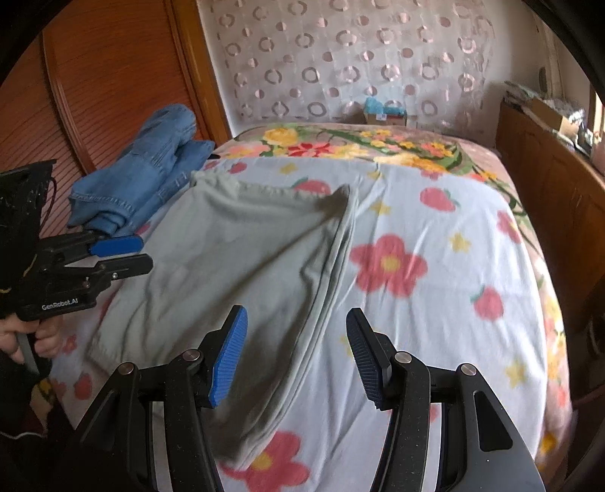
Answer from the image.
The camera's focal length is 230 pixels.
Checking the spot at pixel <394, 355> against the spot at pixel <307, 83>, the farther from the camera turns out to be the spot at pixel <307, 83>.
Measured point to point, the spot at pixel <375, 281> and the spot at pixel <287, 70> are 79 inches apart.
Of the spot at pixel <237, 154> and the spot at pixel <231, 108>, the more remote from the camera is the spot at pixel <231, 108>.
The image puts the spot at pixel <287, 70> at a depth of 59 inches.
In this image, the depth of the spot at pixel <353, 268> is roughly 7 inches.
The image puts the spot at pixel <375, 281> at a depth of 7 inches.
